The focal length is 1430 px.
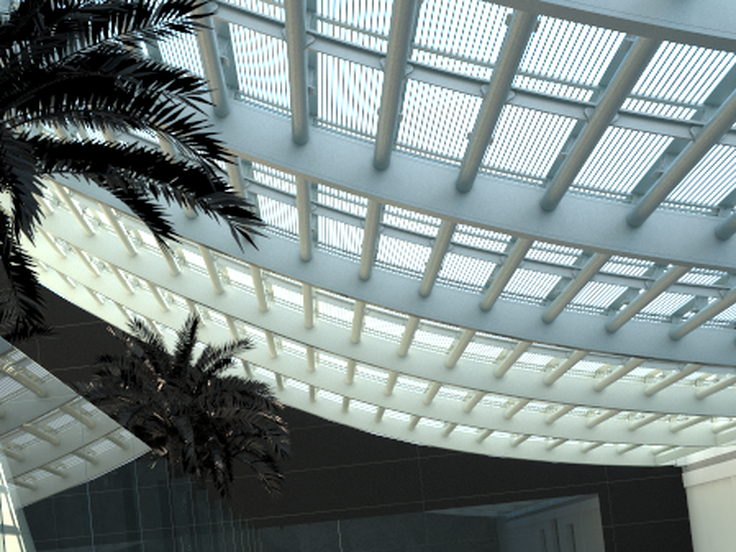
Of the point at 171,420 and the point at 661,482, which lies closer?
the point at 171,420

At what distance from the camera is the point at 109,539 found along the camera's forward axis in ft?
34.3

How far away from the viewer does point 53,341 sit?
4105 cm

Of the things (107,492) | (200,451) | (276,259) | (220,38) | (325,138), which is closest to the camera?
(107,492)

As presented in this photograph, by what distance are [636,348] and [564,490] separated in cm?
1891

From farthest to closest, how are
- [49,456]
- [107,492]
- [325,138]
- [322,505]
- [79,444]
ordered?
[322,505]
[325,138]
[107,492]
[79,444]
[49,456]

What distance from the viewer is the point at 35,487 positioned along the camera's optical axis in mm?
7859

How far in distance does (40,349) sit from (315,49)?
29.0 m

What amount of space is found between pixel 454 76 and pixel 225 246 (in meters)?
9.43

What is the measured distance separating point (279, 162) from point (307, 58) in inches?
71.3

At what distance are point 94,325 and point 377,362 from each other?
15.1m

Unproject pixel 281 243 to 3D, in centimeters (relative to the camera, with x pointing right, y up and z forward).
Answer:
(-136, 50, 2259)

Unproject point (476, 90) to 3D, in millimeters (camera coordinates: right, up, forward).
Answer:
(959, 1658, 13711)

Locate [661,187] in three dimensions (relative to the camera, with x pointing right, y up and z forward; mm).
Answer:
(2892, 835, 15038)

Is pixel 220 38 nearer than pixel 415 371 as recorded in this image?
Yes

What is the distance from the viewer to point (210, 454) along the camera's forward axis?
122 ft

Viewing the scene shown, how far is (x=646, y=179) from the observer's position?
52.9 ft

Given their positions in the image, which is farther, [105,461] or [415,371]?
[415,371]

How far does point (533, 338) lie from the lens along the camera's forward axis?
22401 millimetres

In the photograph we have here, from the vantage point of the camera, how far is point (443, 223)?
1819 cm

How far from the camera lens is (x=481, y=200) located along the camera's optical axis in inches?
651

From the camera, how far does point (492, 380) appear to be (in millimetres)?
28385

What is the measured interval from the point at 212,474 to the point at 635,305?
2063cm
